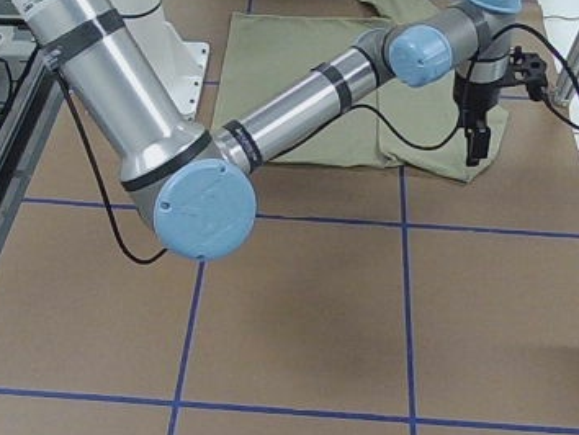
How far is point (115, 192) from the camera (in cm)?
128.8
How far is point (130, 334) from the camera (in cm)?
109.3
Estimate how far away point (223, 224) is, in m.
0.674
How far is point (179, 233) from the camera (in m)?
0.652
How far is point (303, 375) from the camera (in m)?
1.053
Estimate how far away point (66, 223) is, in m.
1.239
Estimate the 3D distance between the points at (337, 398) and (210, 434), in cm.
22.1
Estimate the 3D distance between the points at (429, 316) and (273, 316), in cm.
28.7
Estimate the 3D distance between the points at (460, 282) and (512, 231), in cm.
17.7
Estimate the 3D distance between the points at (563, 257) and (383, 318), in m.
0.389
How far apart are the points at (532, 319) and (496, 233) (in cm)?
19.6
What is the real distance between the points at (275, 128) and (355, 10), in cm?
95.4
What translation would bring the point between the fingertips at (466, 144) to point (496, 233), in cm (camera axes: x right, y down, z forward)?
10.6, 15.5, 16.1
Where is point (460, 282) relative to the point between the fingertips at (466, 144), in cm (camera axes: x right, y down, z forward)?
1.5, 24.9, 9.4
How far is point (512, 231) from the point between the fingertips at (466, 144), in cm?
26.8
